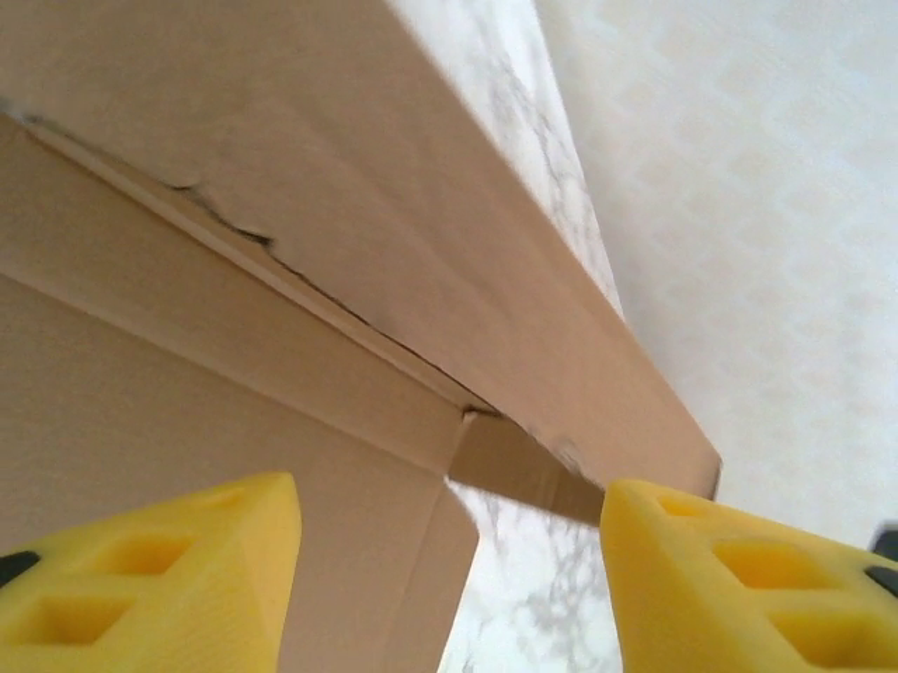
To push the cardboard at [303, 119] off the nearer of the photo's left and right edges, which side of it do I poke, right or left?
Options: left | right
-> right
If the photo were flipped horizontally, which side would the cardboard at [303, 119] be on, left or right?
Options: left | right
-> right
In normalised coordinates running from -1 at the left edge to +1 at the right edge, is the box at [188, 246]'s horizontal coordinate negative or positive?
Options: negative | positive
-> negative
